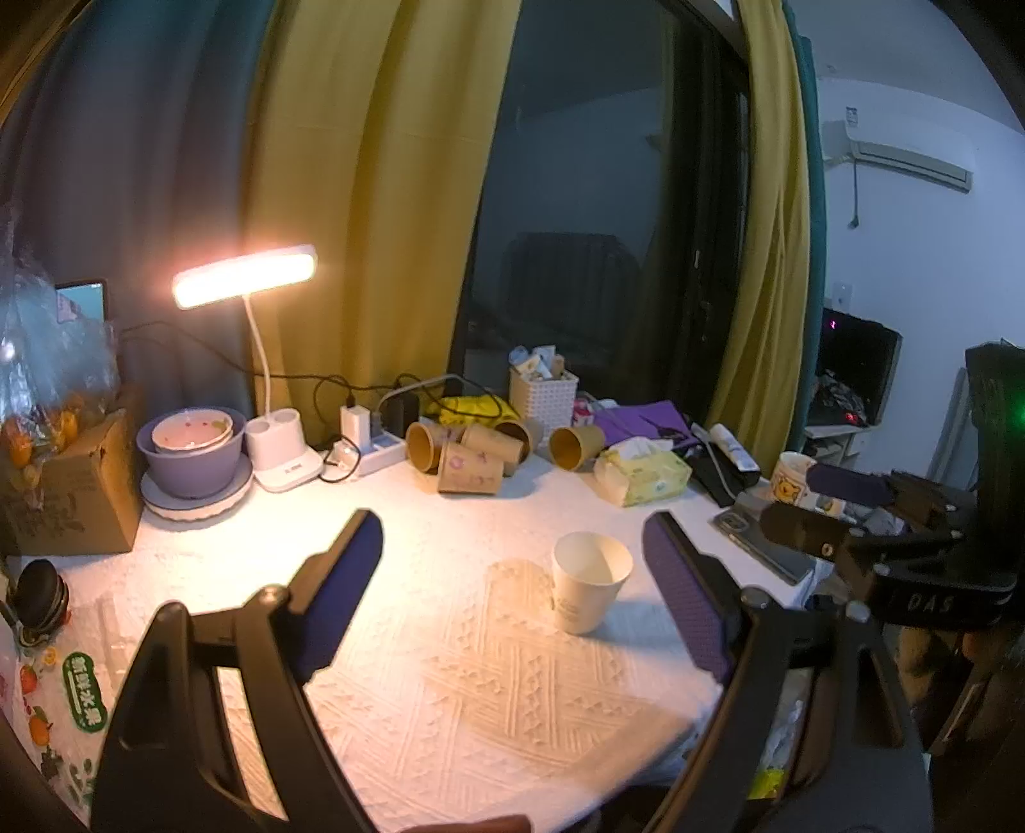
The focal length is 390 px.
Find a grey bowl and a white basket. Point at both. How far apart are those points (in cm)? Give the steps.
Grey bowl: at (200, 473), depth: about 35.3 cm
White basket: at (546, 400), depth: about 67.4 cm
Difference across the image: about 43.7 cm
Depth difference = 67.4 - 35.3 = 32.1 cm
Total distance = sqrt(difference across the image^2 + depth difference^2) = sqrt(43.7^2 + 32.1^2) = 54.2 cm
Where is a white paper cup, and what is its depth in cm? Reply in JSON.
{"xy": [592, 565], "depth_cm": 34.7}
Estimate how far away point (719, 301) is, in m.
1.05
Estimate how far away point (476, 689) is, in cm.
25.7
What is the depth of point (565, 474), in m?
0.60
